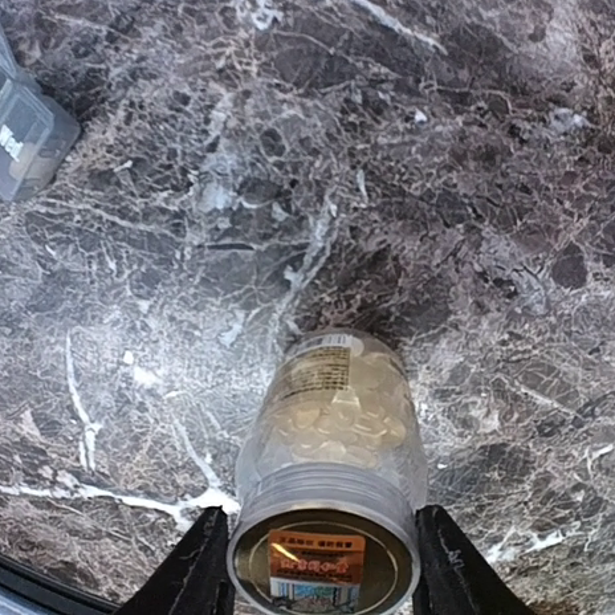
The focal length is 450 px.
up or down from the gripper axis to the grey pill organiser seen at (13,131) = Up.
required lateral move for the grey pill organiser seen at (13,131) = Left.
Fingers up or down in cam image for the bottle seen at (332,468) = Up.
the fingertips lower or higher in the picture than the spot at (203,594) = Higher.
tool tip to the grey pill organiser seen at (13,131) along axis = 9 centimeters.
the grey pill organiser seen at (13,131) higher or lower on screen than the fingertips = Higher.
